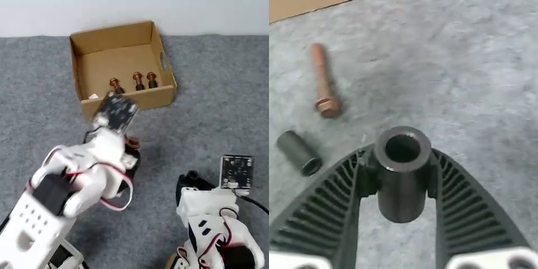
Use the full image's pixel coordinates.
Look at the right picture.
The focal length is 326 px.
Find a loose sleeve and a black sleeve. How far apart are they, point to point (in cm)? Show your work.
Loose sleeve: at (300, 152), depth ≈ 23.4 cm
Black sleeve: at (402, 152), depth ≈ 11.3 cm
Difference in the image plane ≈ 8.2 cm
Depth difference = 23.4 - 11.3 = 12.1 cm
Distance = √(difference in the image plane² + depth difference²) = √(8.2² + 12.1²) = 14.6 cm
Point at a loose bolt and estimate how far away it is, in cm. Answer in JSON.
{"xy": [323, 82], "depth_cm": 26.5}
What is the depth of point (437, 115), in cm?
24.6
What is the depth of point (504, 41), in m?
0.263
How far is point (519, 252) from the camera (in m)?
0.074
